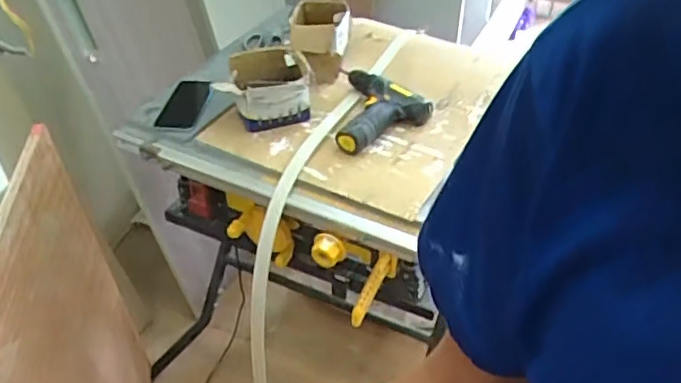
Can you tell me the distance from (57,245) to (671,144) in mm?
1071

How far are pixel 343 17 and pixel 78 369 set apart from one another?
0.82m

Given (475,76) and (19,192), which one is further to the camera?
(475,76)

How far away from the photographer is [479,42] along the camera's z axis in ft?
7.08

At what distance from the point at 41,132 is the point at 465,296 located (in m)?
0.98

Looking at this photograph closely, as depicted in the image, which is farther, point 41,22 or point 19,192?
point 41,22

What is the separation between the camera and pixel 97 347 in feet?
4.07

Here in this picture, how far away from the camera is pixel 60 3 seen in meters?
1.33

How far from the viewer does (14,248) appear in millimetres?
926

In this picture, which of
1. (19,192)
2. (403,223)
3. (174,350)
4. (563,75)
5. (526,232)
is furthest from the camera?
(174,350)

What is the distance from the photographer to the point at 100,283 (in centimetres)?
130.2

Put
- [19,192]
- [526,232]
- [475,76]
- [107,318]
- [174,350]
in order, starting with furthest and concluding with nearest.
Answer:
[174,350]
[107,318]
[475,76]
[19,192]
[526,232]

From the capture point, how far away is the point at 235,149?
1.02 metres

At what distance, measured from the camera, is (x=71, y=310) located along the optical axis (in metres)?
1.12

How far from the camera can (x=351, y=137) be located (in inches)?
37.99

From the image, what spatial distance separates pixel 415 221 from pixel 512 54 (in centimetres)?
180.6

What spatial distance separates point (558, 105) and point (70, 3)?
1349 mm

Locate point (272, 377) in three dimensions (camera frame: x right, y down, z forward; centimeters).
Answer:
(-18.8, 51.5, 167.8)

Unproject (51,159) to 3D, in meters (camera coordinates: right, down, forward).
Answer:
(-0.530, -0.059, 1.118)

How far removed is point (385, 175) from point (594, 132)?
2.401ft

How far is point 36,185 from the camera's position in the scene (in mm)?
1050

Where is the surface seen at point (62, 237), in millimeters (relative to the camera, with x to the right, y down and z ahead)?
(-504, 83, 1105)

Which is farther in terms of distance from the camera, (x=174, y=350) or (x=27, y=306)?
(x=174, y=350)
